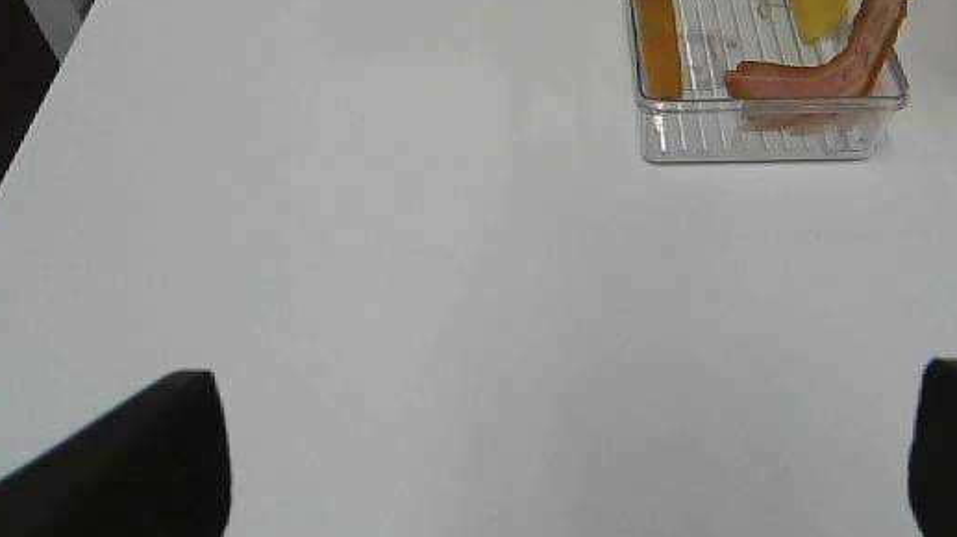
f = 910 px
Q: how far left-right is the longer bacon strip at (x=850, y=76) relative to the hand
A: 16cm to the right.
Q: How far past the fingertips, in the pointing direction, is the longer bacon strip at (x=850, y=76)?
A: Close to 38cm.
